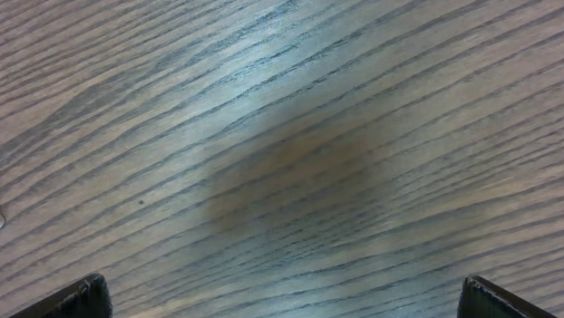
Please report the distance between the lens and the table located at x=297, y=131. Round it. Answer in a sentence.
The camera is 7 inches from the table located at x=297, y=131.
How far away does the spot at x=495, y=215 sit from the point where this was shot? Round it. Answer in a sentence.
I'd say 7 inches.
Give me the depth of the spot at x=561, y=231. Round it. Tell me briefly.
Close to 7 inches.
